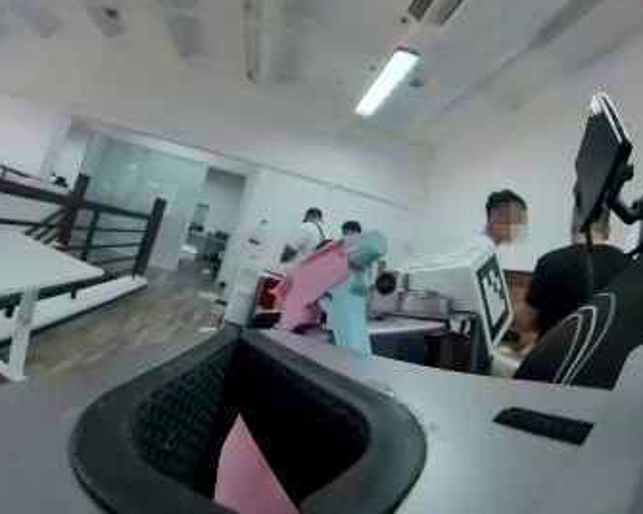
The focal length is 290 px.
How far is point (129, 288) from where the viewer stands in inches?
142.43

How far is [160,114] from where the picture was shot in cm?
406.1

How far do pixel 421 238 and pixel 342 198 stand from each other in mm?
1473

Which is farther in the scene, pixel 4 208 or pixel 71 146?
pixel 71 146

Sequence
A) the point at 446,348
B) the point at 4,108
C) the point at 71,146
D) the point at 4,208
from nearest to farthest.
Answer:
the point at 446,348 → the point at 4,208 → the point at 4,108 → the point at 71,146

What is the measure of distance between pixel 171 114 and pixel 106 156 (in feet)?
9.174

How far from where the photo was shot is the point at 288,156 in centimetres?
468.3

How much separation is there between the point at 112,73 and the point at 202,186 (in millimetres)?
3271

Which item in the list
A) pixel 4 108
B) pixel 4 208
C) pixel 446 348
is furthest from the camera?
pixel 4 108

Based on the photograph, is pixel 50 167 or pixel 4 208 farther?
pixel 50 167

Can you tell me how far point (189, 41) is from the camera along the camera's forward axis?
3.759 metres

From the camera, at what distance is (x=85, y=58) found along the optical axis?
11.291 feet

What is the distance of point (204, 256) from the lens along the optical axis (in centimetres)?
662.6

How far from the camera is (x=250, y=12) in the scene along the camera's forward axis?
2760mm

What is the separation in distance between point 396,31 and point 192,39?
340.6 centimetres

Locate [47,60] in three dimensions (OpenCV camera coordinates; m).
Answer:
(-5.329, -3.813, 3.149)

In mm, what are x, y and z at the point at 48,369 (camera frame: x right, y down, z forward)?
(-1811, 935, 1469)

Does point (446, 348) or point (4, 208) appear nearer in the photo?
point (446, 348)

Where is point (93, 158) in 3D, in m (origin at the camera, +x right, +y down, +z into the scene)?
(-5.080, -2.085, 4.888)

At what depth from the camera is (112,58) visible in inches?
142.80

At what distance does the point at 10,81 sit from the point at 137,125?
3.446 meters

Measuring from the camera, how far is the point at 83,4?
8.073 ft

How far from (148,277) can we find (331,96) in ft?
15.961
